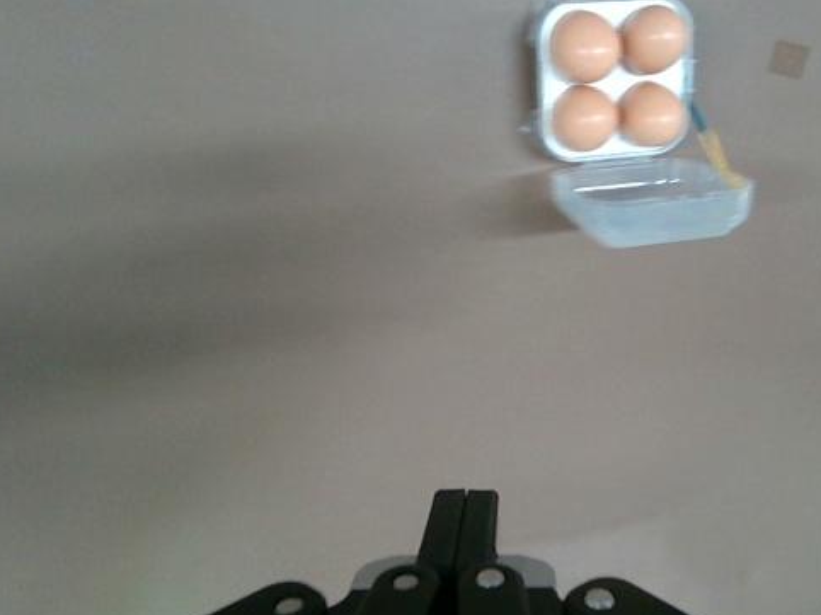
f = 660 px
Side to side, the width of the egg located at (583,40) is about four centimetres.
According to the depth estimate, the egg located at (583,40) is forty centimetres from the camera.
